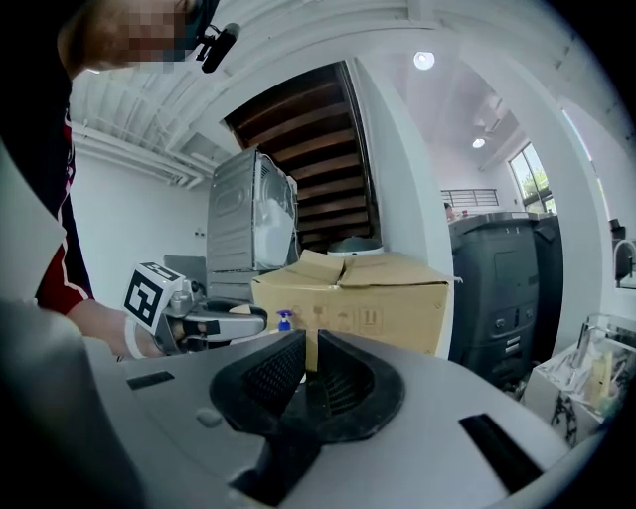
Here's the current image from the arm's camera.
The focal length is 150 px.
Distance (pixel (x=338, y=189), pixel (x=420, y=302)) (millimetres): 1765
depth at pixel (x=338, y=189) (millimetres): 1777
true distance pixel (x=234, y=191) to pixel (x=222, y=225) (millimetres): 238
larger camera distance pixel (x=444, y=311) or pixel (x=283, y=135): pixel (x=283, y=135)
pixel (x=420, y=302) depth (from camera) (millimetres): 260
closest to lens, pixel (x=234, y=191) or pixel (x=364, y=174): pixel (x=234, y=191)
camera depth of pixel (x=222, y=225) (millimetres): 893
